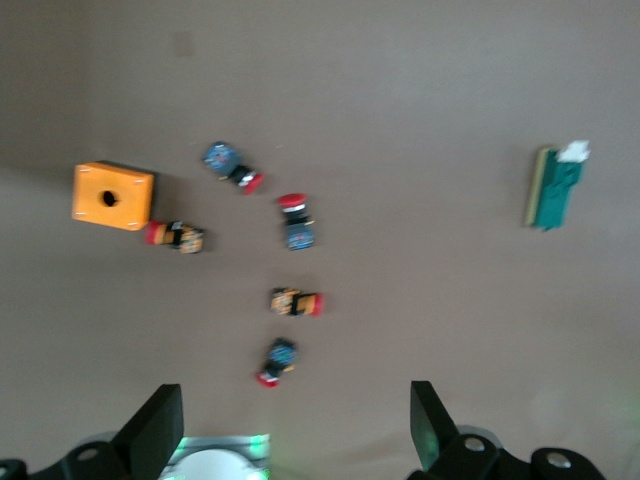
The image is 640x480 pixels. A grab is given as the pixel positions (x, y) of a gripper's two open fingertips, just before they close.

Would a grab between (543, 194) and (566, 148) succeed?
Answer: No

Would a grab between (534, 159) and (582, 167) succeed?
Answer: Yes

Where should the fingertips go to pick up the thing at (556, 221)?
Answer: [[529, 177], [573, 194]]

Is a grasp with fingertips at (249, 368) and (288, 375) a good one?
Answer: Yes

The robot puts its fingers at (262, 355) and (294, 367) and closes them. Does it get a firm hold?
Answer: Yes

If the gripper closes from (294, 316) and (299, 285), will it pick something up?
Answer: Yes

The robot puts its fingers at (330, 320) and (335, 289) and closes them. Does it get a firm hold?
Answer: No

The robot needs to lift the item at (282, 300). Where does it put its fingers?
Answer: [[287, 318], [298, 282]]

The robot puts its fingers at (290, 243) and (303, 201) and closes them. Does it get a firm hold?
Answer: No

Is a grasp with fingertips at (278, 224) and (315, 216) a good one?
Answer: Yes

